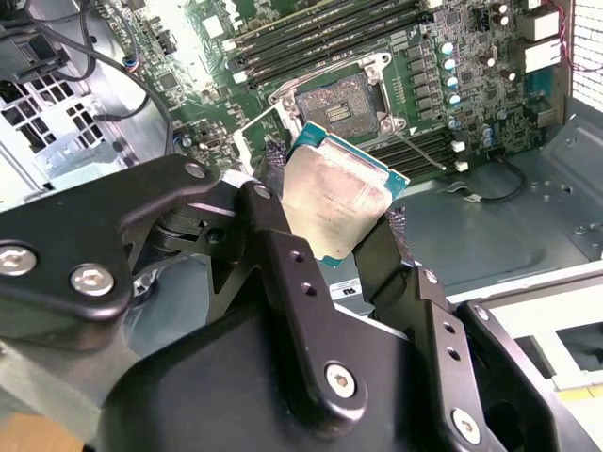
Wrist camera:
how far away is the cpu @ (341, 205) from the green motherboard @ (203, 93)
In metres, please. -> Close to 0.221 meters.
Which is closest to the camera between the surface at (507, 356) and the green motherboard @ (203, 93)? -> The surface at (507, 356) is nearer.
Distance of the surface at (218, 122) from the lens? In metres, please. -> Maybe 0.322 meters.
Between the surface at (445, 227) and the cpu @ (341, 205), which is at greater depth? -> The surface at (445, 227) is further.
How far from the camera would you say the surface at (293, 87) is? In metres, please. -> 0.300 meters.
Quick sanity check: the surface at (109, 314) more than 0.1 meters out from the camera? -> no
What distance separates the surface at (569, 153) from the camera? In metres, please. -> Estimated at 0.255 meters.
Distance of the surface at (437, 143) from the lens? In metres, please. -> 0.325 meters, roughly.
